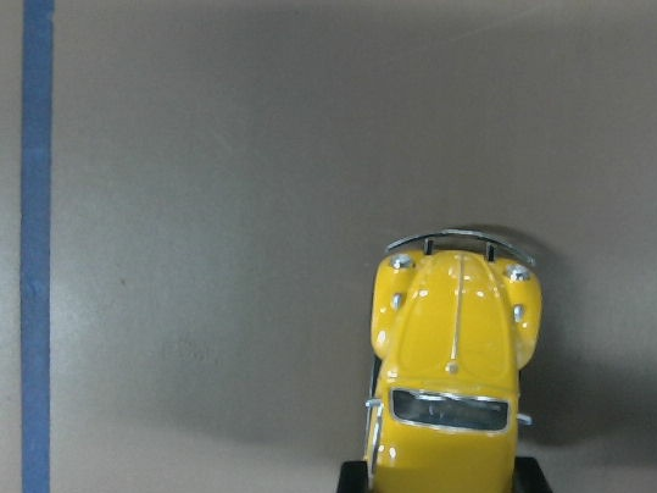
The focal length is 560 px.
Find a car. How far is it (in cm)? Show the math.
Location: (449, 415)
Endpoints: (367, 405), (518, 412)
Apparent size = sqrt((518 - 367)^2 + (412 - 405)^2) = 151 px
Physical size ≈ 4.1 cm
Depth = focal length * physical size / apparent size = 560 * 4.1 / 151 = 15.2 cm
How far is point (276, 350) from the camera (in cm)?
18.4
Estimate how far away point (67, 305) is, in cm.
18.7
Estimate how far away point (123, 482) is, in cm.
19.2
